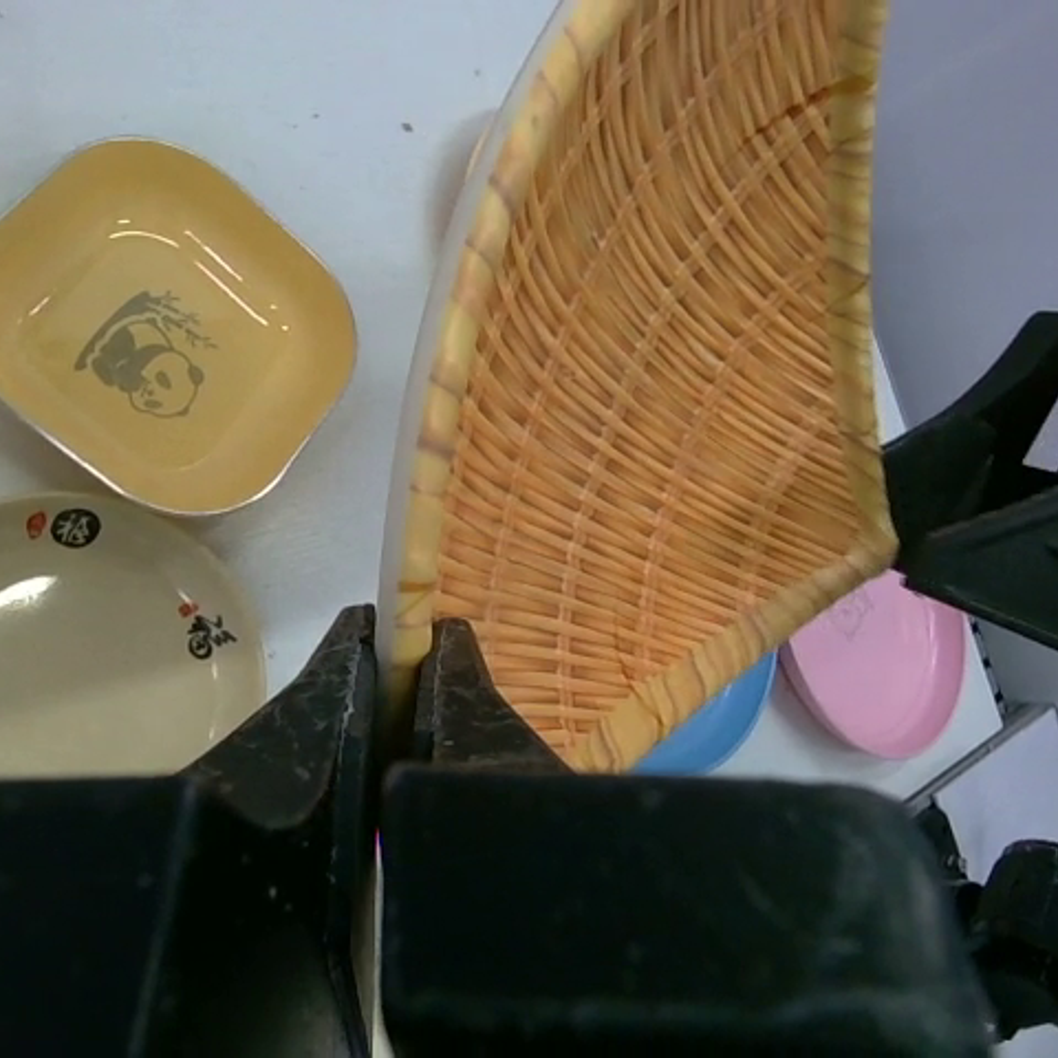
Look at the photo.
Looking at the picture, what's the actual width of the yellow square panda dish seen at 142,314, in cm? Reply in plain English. The real width of the yellow square panda dish seen at 142,314 is roughly 14.3 cm.
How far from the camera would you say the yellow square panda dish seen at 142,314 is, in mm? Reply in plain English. Along the camera's viewing axis, the yellow square panda dish seen at 142,314 is 379 mm out.
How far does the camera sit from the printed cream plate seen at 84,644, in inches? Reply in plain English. The printed cream plate seen at 84,644 appears at a camera distance of 13.4 in.
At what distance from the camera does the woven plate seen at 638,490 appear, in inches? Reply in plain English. From where the picture was taken, the woven plate seen at 638,490 is about 8.9 in away.
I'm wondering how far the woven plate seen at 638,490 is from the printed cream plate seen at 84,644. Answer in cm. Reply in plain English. The vector from the printed cream plate seen at 84,644 to the woven plate seen at 638,490 has a length of 23.0 cm.
